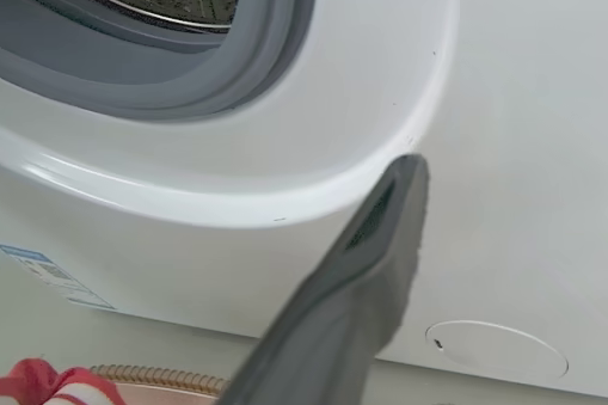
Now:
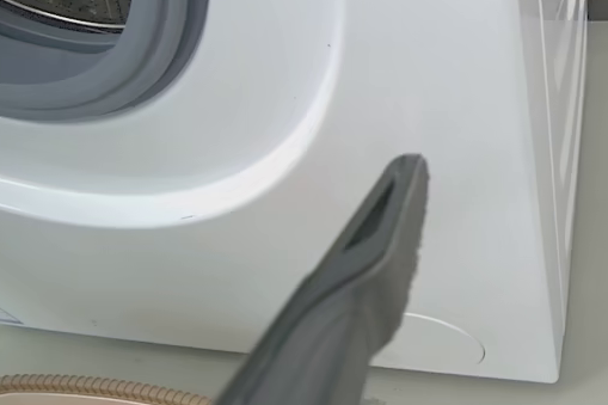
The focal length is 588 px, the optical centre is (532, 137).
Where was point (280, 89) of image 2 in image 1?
[380, 95]
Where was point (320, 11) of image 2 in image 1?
[429, 17]
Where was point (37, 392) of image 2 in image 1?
[131, 383]
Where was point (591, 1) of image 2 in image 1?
out of view
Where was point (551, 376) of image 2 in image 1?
out of view
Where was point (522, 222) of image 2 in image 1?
out of view
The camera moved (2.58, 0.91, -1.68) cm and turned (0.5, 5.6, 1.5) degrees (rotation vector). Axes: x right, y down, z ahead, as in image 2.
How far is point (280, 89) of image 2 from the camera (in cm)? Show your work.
Same point in image 1: (380, 95)
Lens distortion: small
Corrected for the turn = (380, 95) rotated by (-0.5, -5.6, -1.5) degrees = (316, 104)
Disparity in x = 316 - 280 = 36 px
Pixels from centre = 316 - 532 = -216 px
Depth = (focal length × move right - pixels from centre × move ahead) / disparity = (588 × 2.58 - (-216) × (-1.68)) / 36 = (1517.04 - 362.88) / 36 = 1154.16 / 36 = 32.1 cm
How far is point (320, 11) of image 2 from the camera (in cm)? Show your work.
Same point in image 1: (429, 17)
Lens distortion: small
Corrected for the turn = (429, 17) rotated by (-0.5, -5.6, -1.5) degrees = (366, 23)
Disparity in x = 366 - 320 = 46 px
Pixels from centre = 366 - 532 = -166 px
Depth = (focal length × move right - pixels from centre × move ahead) / disparity = (588 × 2.58 - (-166) × (-1.68)) / 46 = (1517.04 - 278.88) / 46 = 1238.16 / 46 = 26.9 cm
